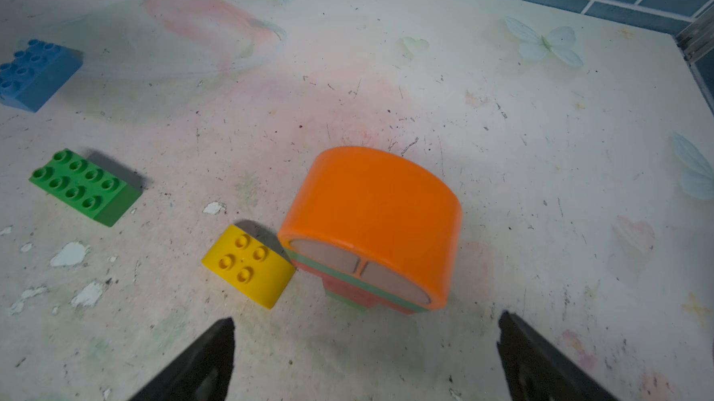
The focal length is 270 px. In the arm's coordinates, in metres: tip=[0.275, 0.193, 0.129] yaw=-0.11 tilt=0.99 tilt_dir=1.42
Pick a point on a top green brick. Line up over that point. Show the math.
Top green brick: pixel (71, 178)
Spot straight below the gripper: (350, 334)
Offset right in the picture: about -0.223 m
Offset up in the picture: about 0.097 m
Picture right, in the arm's axes = (cos(yaw), sin(yaw)) = (cos(-0.11), sin(-0.11)) = (0.994, -0.110)
Picture up, in the arm's axes = (-sin(yaw), cos(yaw)) = (0.110, 0.994)
Move = offset right * picture right + offset up * picture up = -0.223 * (0.994, -0.110) + 0.097 * (0.110, 0.994) = (-0.211, 0.121) m
Goal = tip + move = (0.275, 0.193) + (-0.211, 0.121) = (0.064, 0.314) m
Distance to move = sqrt((-0.211)^2 + 0.121^2) = 0.243 m
Already lined up (within 0.02 m)? 0.243 >= 0.02, so no
